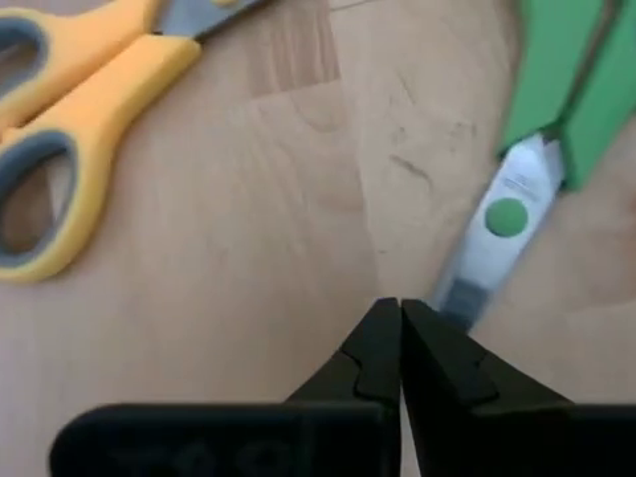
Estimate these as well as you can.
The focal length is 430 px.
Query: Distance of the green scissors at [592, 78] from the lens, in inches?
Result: 4 in from the camera.
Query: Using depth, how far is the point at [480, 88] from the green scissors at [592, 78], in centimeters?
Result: Around 3 cm.
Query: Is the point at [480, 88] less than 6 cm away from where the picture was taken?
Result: No.
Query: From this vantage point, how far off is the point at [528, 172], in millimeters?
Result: About 102 mm.
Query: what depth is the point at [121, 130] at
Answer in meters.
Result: Roughly 0.13 m.
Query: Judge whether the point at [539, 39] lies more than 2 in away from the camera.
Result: Yes.
